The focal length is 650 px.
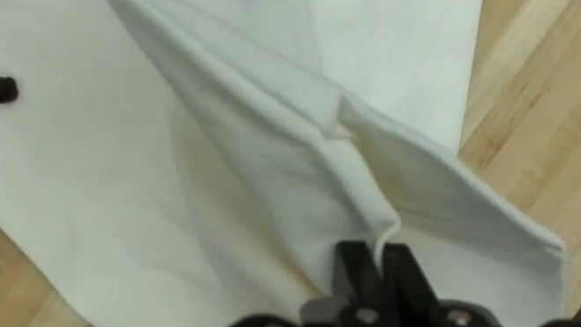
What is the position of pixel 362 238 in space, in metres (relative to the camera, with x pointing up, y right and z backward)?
(-0.020, 0.019, -0.171)

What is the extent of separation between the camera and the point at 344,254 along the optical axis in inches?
6.28

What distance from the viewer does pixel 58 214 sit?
12.90 inches

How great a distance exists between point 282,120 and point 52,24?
0.596 ft

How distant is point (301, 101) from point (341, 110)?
0.011 m

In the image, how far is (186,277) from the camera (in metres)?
0.362

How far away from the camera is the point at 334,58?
1.176ft

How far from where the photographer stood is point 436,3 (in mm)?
379

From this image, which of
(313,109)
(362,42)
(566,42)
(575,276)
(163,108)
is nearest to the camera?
(313,109)

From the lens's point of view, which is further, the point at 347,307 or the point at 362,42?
the point at 362,42

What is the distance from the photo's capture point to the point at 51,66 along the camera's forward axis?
312mm

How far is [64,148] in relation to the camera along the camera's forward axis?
322 mm

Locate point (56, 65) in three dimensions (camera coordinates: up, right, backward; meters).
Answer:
(0.047, -0.113, -0.313)

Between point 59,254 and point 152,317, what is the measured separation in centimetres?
6.4

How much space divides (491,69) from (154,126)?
21.2 centimetres

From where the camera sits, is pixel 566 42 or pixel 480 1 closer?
pixel 480 1

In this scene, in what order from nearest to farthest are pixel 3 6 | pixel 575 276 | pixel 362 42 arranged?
pixel 3 6
pixel 362 42
pixel 575 276

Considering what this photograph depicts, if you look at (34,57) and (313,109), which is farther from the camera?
(34,57)

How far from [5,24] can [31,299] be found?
0.455 feet

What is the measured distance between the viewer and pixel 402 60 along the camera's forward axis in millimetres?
372

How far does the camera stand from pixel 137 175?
33.9 cm

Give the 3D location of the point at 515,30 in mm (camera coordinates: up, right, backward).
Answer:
(81, 137, -413)

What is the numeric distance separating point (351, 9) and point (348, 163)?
208 millimetres
